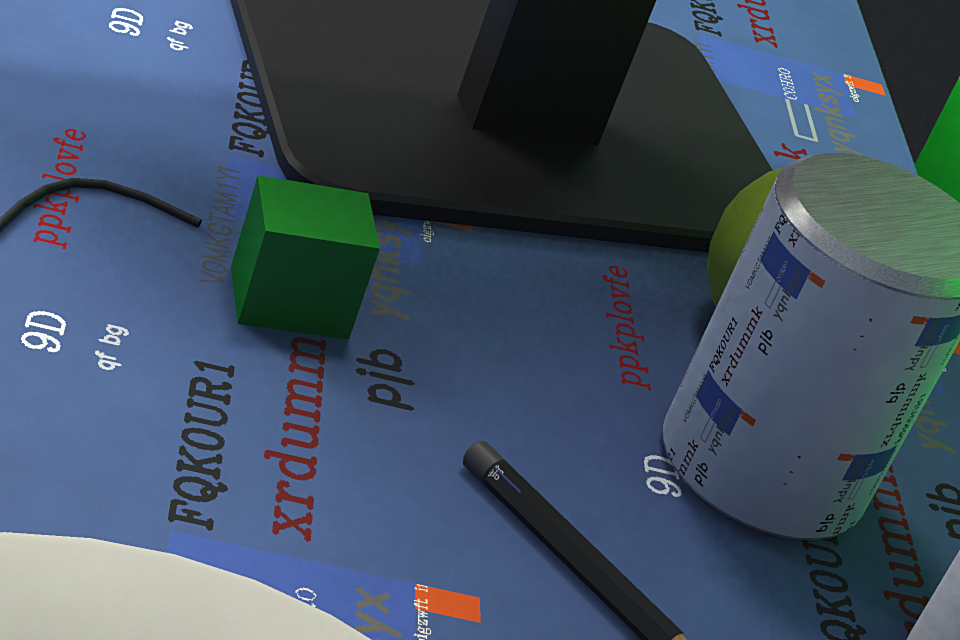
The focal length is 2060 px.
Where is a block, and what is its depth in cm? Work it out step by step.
Pixel: (304, 258)
Endpoints: (293, 331), (317, 185)
Span in the image = √((317 - 293)² + (331 - 185)²) = 148 px
Actual span ≈ 4.9 cm
Distance = focal length · actual span / span in the image = 2060 · 4.9 / 148 = 68.2 cm
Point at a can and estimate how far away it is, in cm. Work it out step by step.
Pixel: (820, 347)
Endpoints: (744, 526), (908, 171)
Span in the image = √((908 - 744)² + (526 - 171)²) = 391 px
Actual span ≈ 12.7 cm
Distance = focal length · actual span / span in the image = 2060 · 12.7 / 391 = 66.9 cm
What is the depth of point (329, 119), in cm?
78.4
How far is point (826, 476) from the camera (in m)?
0.658
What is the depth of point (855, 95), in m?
0.967
